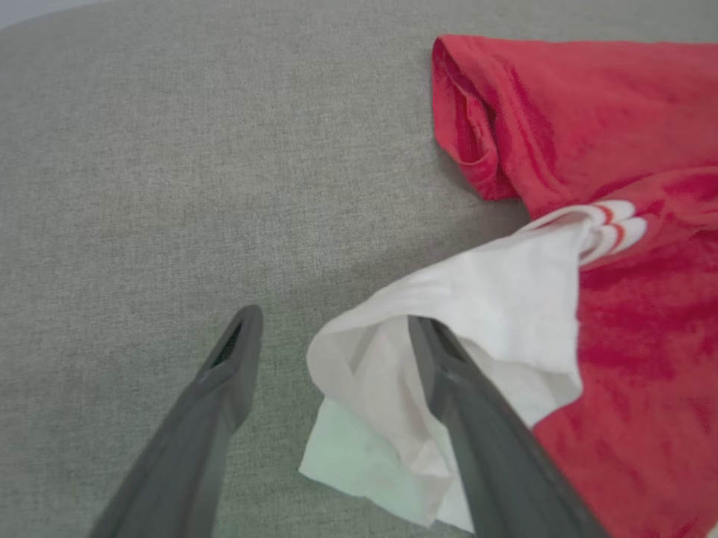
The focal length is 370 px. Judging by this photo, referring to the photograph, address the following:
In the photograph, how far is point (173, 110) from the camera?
201 millimetres

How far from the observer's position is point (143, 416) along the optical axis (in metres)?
0.145

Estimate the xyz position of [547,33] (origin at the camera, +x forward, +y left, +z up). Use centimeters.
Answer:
(23.4, -12.2, 15.3)

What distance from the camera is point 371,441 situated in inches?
5.48

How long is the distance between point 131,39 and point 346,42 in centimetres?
14.6

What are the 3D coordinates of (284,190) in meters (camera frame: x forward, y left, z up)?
(0.181, 0.038, 0.040)

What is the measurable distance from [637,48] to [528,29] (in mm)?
67

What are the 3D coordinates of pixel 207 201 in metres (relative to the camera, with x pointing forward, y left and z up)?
(0.178, 0.076, 0.034)

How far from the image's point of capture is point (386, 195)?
0.182m

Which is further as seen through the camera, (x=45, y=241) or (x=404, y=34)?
(x=404, y=34)

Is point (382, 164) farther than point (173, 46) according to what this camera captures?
No

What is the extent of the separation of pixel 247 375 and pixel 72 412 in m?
0.119

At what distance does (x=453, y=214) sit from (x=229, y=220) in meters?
0.109

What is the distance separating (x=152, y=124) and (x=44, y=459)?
171 mm

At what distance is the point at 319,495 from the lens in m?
0.141

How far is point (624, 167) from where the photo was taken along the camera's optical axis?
6.54 inches

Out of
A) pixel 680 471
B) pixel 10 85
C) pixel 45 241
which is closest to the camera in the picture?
pixel 680 471

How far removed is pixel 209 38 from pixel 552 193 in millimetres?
228

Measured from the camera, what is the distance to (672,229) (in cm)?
15.0

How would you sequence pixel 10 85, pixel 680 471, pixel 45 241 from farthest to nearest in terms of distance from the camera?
pixel 10 85 → pixel 45 241 → pixel 680 471

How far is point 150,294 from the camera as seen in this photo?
162mm

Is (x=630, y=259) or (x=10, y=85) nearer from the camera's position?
(x=630, y=259)

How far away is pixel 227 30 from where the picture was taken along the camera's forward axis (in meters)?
0.231
